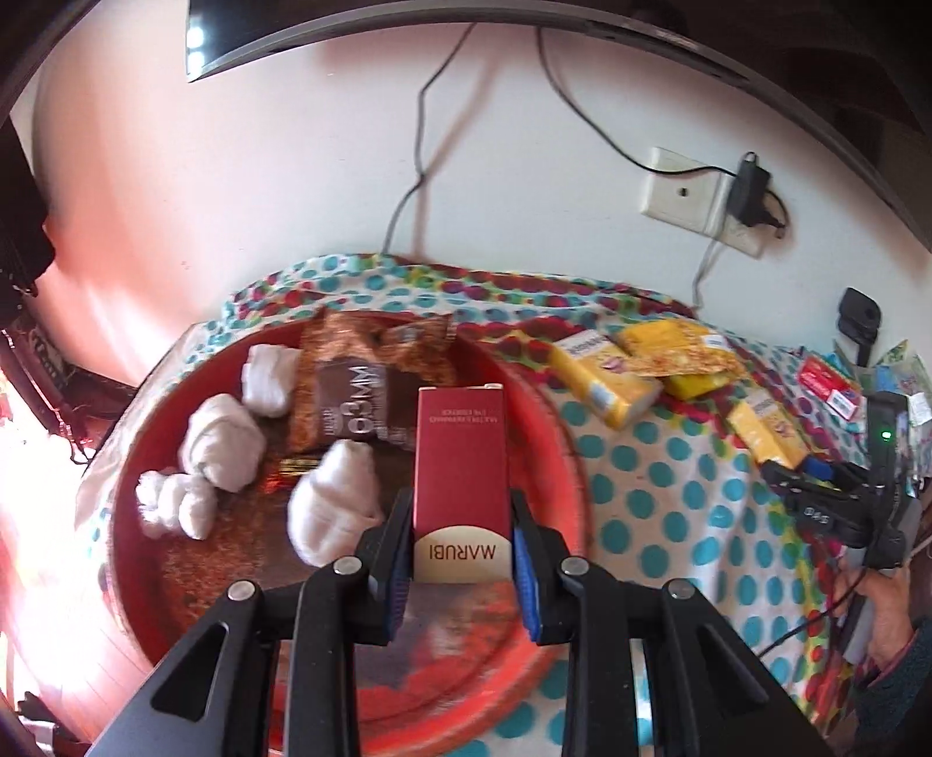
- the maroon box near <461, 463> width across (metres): 0.027
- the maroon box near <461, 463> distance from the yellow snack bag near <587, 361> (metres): 0.208
